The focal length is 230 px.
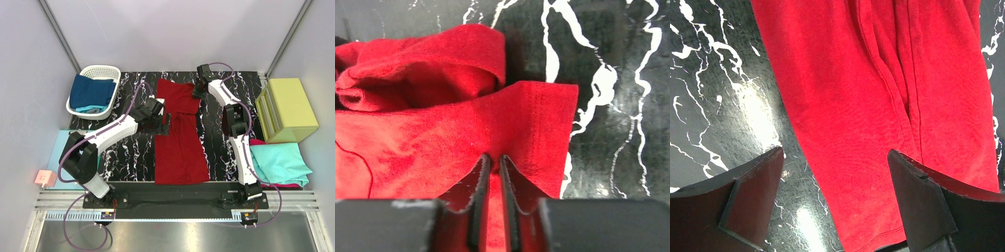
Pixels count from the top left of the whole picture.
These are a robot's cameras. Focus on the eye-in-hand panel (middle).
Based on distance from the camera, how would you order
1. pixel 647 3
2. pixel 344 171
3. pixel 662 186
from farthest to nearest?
pixel 344 171, pixel 662 186, pixel 647 3

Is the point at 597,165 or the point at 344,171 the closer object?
the point at 597,165

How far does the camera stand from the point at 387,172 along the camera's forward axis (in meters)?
0.154

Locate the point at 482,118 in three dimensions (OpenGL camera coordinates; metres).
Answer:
(-0.011, 0.004, -0.121)

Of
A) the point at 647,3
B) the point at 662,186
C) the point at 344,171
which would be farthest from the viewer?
the point at 344,171

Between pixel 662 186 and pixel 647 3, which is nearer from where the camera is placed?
pixel 647 3

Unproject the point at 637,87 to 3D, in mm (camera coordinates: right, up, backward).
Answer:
(67, 19, -115)

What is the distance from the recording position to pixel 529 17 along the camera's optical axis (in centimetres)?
11.8

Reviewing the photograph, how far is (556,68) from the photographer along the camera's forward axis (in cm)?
12.3

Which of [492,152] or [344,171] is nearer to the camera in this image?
[492,152]

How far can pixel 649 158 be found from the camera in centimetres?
12.5

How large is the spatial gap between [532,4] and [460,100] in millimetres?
62

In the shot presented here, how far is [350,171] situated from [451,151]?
8.5cm

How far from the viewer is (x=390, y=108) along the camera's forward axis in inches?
4.98

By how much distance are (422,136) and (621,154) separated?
11.4 centimetres

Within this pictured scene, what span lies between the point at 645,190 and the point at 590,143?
0.042 m

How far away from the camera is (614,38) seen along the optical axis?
0.362 ft

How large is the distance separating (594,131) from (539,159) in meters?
0.036

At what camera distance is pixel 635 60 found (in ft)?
0.364

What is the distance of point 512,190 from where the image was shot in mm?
87

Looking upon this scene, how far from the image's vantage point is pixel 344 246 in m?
0.029

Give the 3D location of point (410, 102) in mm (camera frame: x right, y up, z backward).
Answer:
(-54, 14, -133)

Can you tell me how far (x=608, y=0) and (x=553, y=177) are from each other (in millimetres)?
98
